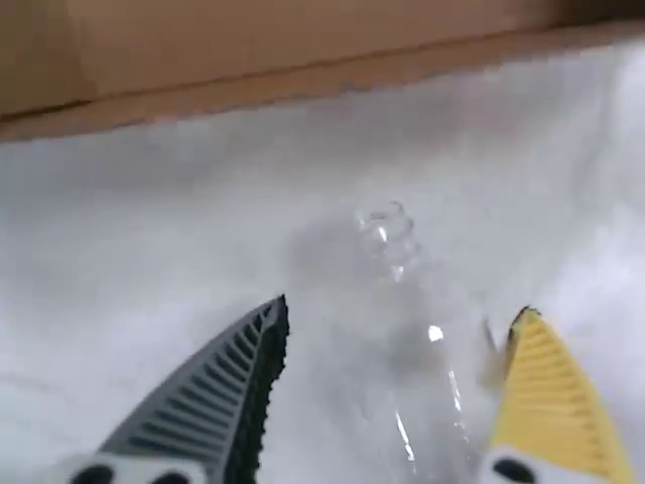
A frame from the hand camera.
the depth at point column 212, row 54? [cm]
10.7
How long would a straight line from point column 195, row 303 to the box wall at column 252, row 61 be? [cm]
6.9
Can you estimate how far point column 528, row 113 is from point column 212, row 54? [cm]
7.7
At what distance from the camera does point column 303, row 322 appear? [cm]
13.6
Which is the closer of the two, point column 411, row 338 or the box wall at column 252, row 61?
box wall at column 252, row 61
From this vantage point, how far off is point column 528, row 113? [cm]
11.3
